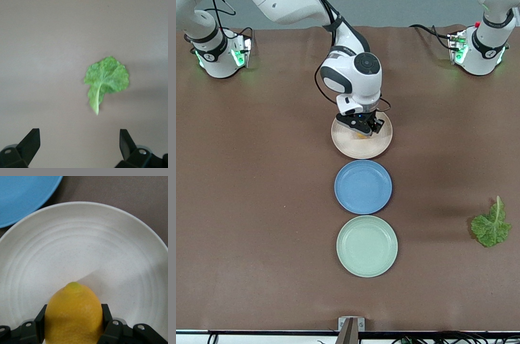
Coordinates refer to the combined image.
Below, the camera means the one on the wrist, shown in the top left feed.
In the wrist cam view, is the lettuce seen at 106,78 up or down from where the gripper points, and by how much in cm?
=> Estimate: 6.1 cm up.
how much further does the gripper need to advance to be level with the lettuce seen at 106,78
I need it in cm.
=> 24.5 cm.
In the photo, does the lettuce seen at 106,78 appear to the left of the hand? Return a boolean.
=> false
